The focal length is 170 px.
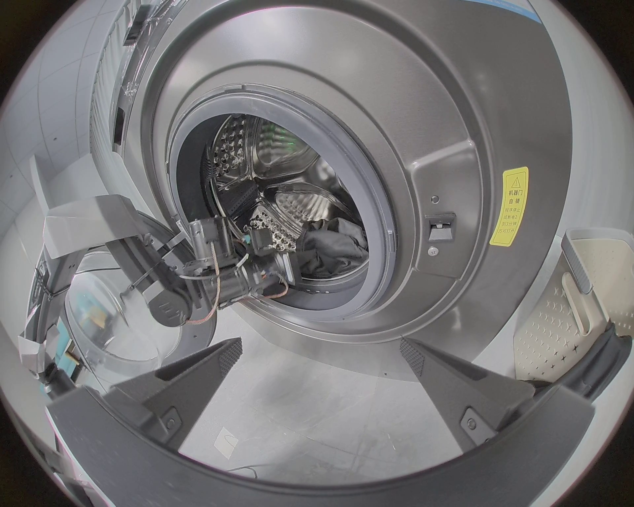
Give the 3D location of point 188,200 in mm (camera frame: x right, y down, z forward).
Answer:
(-205, -84, 227)

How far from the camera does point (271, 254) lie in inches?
10.41

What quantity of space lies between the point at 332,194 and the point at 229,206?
27.4 centimetres

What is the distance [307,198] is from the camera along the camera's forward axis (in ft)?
1.66

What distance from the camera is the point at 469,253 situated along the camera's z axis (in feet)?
0.34

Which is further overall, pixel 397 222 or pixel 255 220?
pixel 255 220

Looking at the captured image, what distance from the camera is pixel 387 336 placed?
0.23 m

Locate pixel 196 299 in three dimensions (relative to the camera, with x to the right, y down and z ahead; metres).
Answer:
(-0.161, 0.062, 0.196)

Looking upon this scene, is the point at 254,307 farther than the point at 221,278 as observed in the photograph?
Yes

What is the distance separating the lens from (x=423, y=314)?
172 mm

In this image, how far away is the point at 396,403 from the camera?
322mm

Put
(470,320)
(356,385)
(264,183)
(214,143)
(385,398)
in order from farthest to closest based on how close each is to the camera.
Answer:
(264,183), (356,385), (385,398), (214,143), (470,320)

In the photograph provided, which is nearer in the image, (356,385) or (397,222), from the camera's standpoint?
(397,222)

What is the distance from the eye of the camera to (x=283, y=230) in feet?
1.82

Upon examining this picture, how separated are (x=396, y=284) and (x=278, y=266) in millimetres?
172

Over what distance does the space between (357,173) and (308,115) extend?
0.158ft

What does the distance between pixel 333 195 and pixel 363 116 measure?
353 mm

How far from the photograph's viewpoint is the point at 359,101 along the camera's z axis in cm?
7.8

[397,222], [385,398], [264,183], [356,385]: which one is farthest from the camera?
[264,183]

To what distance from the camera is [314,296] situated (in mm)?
313

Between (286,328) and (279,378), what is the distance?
28.5 cm

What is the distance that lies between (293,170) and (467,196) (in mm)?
424

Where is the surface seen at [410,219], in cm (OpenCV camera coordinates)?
(6.6, -2.5, 11.3)
